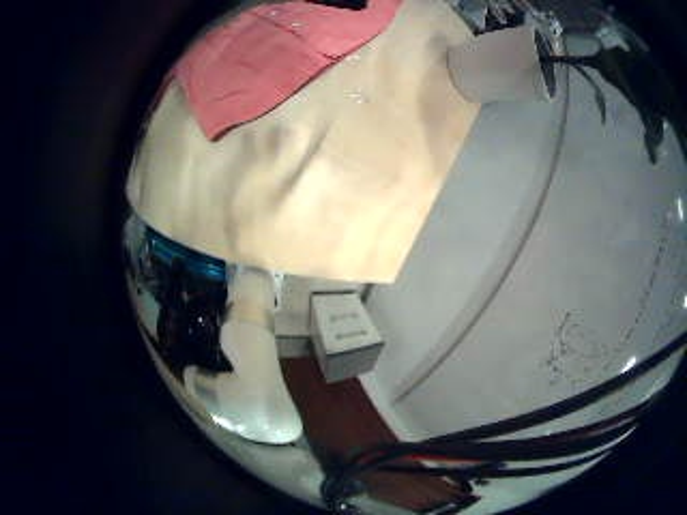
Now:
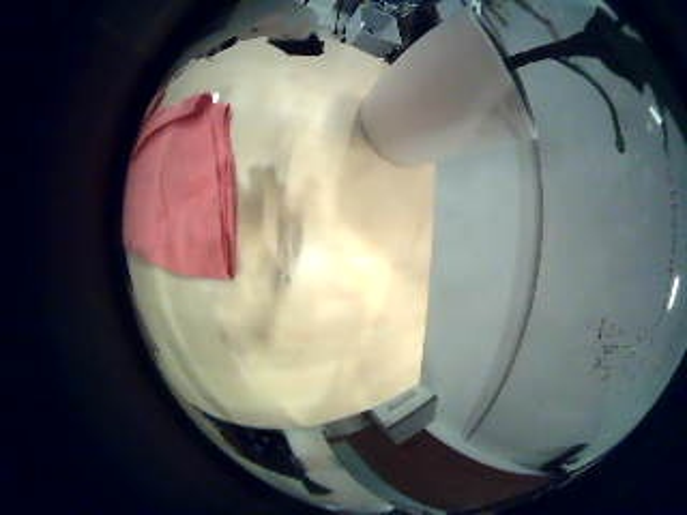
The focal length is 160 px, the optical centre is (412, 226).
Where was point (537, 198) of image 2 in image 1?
[543, 190]
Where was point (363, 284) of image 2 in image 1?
[405, 144]
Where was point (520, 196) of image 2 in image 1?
[530, 183]
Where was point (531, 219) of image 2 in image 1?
[532, 204]
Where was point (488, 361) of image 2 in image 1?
[446, 322]
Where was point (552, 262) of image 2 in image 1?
[537, 246]
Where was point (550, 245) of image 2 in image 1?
[540, 230]
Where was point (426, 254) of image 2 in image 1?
[449, 161]
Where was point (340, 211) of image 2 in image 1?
[415, 90]
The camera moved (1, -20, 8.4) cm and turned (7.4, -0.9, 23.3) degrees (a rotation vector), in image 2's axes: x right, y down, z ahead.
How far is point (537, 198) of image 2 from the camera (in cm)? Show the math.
In image 1: (543, 190)
Lens distortion: too large to triangulate
Depth by eye ≈ 52.5 cm
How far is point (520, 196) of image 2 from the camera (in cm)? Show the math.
In image 1: (530, 183)
Lens distortion: too large to triangulate
Depth by eye ≈ 57.3 cm
